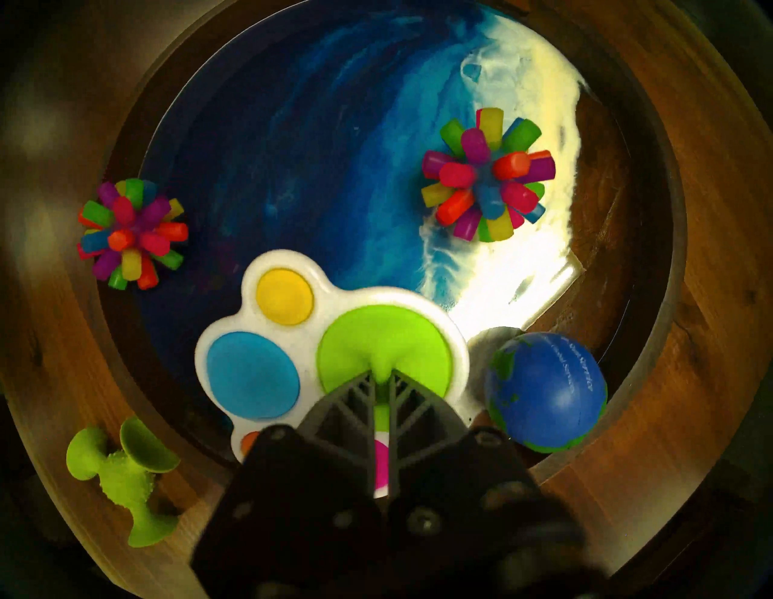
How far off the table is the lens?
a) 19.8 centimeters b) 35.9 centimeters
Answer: a)
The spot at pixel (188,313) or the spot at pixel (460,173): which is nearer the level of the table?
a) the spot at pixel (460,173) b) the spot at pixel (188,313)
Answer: b)
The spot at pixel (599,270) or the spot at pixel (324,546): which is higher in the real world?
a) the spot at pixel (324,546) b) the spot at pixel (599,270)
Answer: a)
